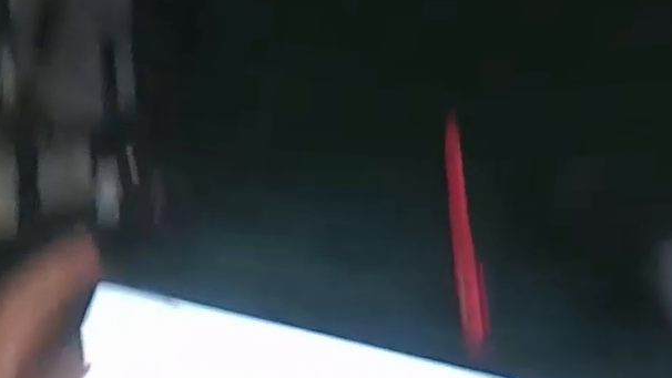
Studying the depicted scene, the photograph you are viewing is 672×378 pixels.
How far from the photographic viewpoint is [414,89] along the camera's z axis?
439 mm

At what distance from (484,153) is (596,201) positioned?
79 mm

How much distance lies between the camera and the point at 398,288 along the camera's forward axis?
0.425 m

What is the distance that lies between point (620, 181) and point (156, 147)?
0.282m

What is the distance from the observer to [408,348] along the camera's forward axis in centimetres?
41.4

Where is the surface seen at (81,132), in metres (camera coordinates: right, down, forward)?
(-0.139, -0.031, 0.362)

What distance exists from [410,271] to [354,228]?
0.154ft

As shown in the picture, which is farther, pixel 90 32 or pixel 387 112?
pixel 387 112

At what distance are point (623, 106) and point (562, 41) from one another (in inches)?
2.34

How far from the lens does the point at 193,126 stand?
44.0 centimetres

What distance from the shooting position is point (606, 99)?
1.208ft

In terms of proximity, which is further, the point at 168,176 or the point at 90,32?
the point at 168,176

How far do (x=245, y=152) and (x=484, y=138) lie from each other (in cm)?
15.9

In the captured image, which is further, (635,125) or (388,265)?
(388,265)

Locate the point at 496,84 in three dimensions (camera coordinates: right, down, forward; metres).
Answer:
(0.103, -0.067, 0.415)

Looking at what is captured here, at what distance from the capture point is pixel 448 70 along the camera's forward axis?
432 mm

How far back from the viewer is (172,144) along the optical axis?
0.435 meters

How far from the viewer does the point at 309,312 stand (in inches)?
16.99

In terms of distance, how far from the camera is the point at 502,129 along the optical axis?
41.0cm

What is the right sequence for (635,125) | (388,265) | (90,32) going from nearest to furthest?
1. (635,125)
2. (90,32)
3. (388,265)

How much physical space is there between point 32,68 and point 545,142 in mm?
303

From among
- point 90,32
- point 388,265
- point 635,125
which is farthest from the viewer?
point 388,265

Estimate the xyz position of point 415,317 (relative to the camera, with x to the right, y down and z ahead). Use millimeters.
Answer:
(50, 82, 418)
